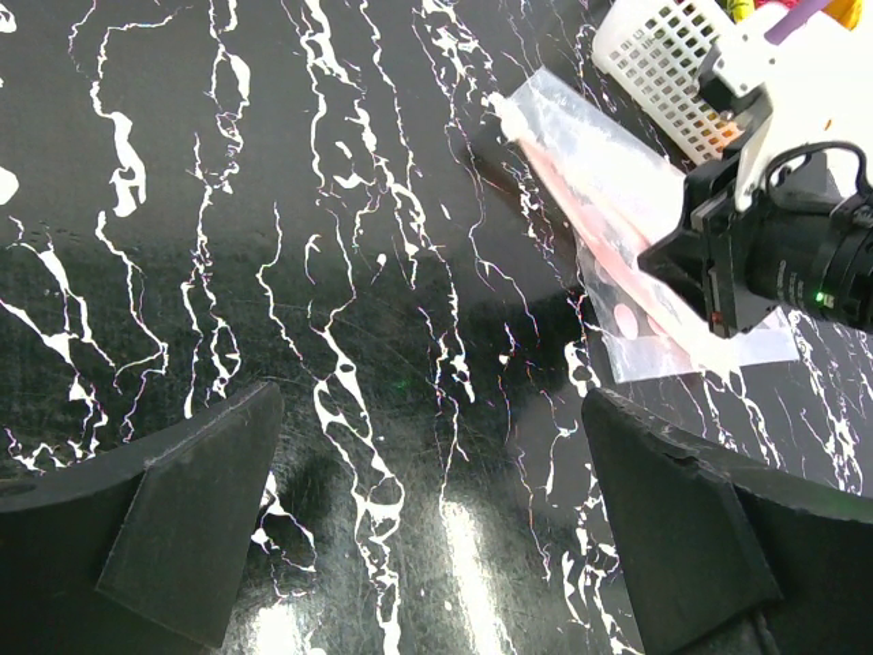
**So how far away from us is the basket at (652, 44) in this picture?**
420 mm, roughly.

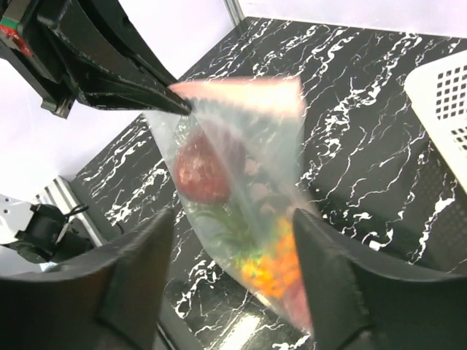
**So how far away from us is the bag at (230, 153) in this picture?**
241 mm, roughly.

